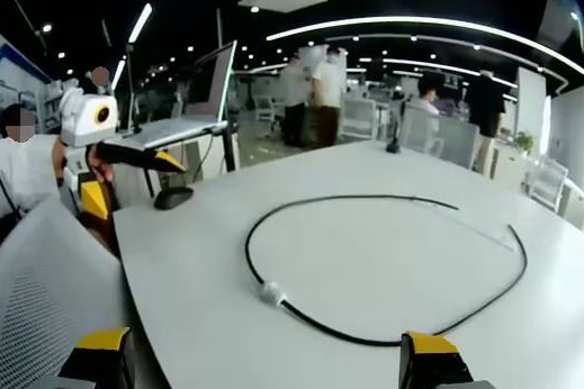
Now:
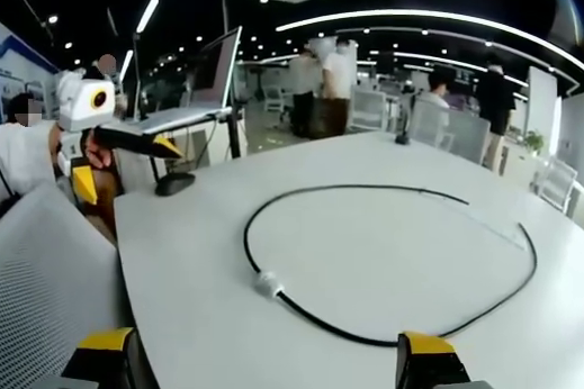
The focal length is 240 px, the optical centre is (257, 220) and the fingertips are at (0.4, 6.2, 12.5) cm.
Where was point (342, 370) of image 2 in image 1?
[347, 371]
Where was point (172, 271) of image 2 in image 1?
[178, 284]
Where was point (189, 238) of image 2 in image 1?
[192, 252]
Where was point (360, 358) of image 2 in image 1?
[362, 360]
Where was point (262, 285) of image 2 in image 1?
[266, 295]
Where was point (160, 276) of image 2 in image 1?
[166, 289]
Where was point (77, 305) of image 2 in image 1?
[88, 319]
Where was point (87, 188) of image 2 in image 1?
[97, 203]
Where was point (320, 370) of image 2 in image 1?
[326, 371]
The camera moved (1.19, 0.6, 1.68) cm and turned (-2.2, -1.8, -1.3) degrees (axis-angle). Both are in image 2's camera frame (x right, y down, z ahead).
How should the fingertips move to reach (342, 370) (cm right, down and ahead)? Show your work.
In image 1: (347, 371)
Lens distortion: too large to triangulate
Depth by eye ~ 17.1 cm
Right of the camera ~ 7.5 cm
Down from the camera ~ 13.2 cm
From the fingertips = (right, down, depth) - fingertips = (7.5, 13.2, 17.1) - (0.4, 6.2, 12.5) = (7.1, 7.0, 4.6) cm
Is that point where the fingertips would close? no
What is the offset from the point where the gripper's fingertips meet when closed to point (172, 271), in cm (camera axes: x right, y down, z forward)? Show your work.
In image 1: (178, 284)
Lens distortion: small
Without the rotation = (178, 284) rotated by (2.2, 1.8, 1.3) degrees = (186, 272)
Parallax in x = 186 - 172 = 14 px
Pixels from centre = 186 - 257 = -71 px
Depth = (focal length * move right - pixels from centre * move ahead) / parallax = (240 * 1.19 - (-71) * 1.68) / 14 = (285.6 - (-119.28)) / 14 = 404.88 / 14 = 28.9 cm
Right of the camera ~ -10.9 cm
Down from the camera ~ 6.6 cm
From the fingertips = (right, down, depth) - fingertips = (-10.9, 6.6, 28.9) - (0.4, 6.2, 12.5) = (-11.3, 0.4, 16.4) cm
Is that point where the fingertips would close? no
